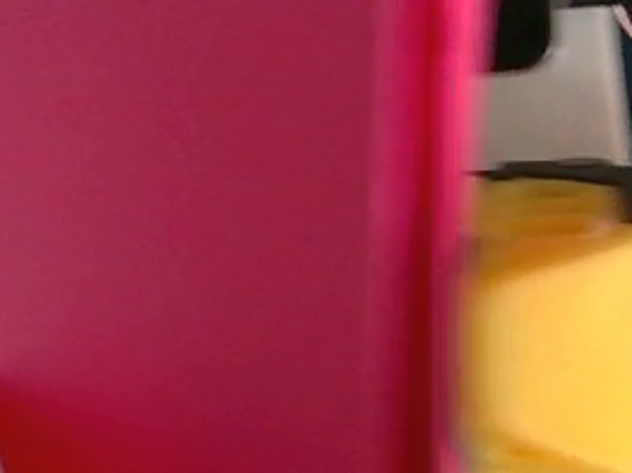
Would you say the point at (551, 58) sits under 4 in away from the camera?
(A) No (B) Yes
A
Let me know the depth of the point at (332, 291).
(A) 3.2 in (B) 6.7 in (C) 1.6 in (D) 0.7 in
A
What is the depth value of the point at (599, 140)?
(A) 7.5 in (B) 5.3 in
A
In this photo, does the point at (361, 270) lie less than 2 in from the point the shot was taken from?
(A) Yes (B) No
B
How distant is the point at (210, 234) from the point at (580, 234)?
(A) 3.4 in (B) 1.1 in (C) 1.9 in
C
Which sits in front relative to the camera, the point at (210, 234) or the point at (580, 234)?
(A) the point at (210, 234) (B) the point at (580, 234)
A
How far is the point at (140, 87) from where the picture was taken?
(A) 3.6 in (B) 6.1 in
A
